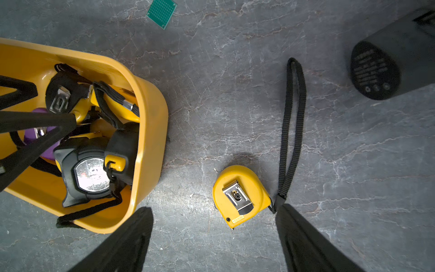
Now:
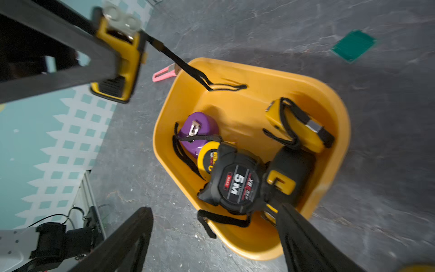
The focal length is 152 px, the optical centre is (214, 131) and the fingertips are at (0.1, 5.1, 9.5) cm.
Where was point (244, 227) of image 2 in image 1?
[118, 204]
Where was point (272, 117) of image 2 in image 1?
[95, 103]
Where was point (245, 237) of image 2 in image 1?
[115, 213]
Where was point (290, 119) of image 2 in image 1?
[110, 103]
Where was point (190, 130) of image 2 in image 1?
[35, 134]
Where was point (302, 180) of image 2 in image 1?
[133, 153]
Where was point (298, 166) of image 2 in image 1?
[128, 142]
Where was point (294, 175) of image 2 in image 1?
[125, 151]
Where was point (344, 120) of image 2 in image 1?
[138, 95]
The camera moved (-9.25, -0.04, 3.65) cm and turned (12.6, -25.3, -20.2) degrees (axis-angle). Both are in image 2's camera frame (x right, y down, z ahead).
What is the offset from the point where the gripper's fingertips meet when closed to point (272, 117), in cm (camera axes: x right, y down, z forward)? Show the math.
Same point in image 1: (95, 103)
Lens distortion: small
Without the rotation = (95, 103) rotated by (-12.6, 25.3, 20.2) degrees = (188, 118)
Parallax in x = 188 - 272 = -84 px
Pixels from centre = 188 - 214 = -26 px
Depth = (focal length * move right - pixels from centre * move ahead) / parallax = (152 * (-9.25) - (-26) * 3.65) / (-84) = (-1406 - (-94.9)) / (-84) = -1311.1 / (-84) = 15.6 cm
Right of the camera = (x - centre x) * depth / focal length = (272 - 214) * 15.6 / 152 = 6.0 cm
Down from the camera = (y - centre y) * depth / focal length = (117 - 131) * 15.6 / 152 = -1.4 cm
Offset = (right, down, depth) - fingertips = (6.0, -1.4, 15.6) - (0.1, 5.1, 9.5) = (5.9, -6.5, 6.1) cm
Between the fingers? no
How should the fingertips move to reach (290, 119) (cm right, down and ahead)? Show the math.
Same point in image 1: (110, 103)
Lens distortion: small
Without the rotation = (110, 103) rotated by (-12.6, 25.3, 20.2) degrees = (198, 121)
Parallax in x = 198 - 290 = -92 px
Pixels from centre = 198 - 214 = -16 px
Depth = (focal length * move right - pixels from centre * move ahead) / parallax = (152 * (-9.25) - (-16) * 3.65) / (-92) = (-1406 - (-58.4)) / (-92) = -1347.6 / (-92) = 14.6 cm
Right of the camera = (x - centre x) * depth / focal length = (290 - 214) * 14.6 / 152 = 7.3 cm
Down from the camera = (y - centre y) * depth / focal length = (119 - 131) * 14.6 / 152 = -1.2 cm
Offset = (right, down, depth) - fingertips = (7.3, -1.2, 14.6) - (0.1, 5.1, 9.5) = (7.2, -6.3, 5.1) cm
Between the fingers? no
